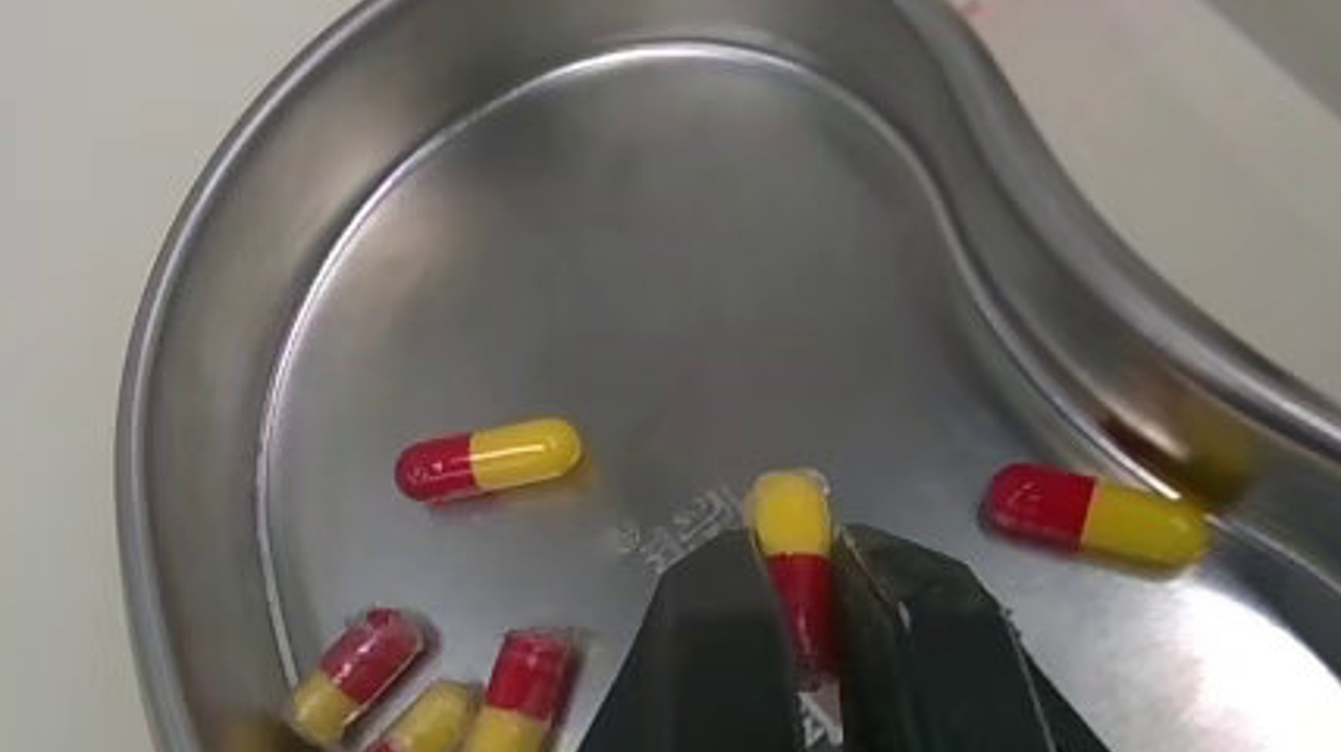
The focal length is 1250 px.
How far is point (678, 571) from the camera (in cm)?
8.9
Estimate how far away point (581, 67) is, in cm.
17.5
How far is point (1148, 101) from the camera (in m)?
0.16
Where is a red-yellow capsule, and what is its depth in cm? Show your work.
Pixel: (474, 465)
Opposite edges: (395, 478), (580, 443)
Apparent size = √((580 - 395)² + (478 - 443)²) = 188 px
True size ≈ 2.4 cm
Distance = focal length × true size / apparent size = 1250 × 2.4 / 188 = 16.0 cm
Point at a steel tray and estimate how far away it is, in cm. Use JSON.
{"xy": [662, 170], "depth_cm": 16.9}
